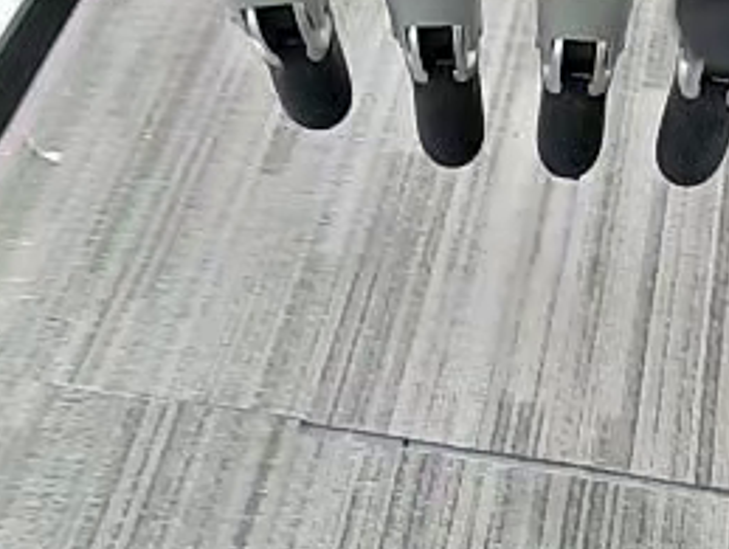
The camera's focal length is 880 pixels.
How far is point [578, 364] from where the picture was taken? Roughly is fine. 24 in
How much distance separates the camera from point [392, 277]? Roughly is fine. 27 in
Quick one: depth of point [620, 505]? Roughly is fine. 21 in
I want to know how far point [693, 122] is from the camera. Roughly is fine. 6 in
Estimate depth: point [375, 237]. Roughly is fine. 27 in
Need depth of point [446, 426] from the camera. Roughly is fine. 23 in
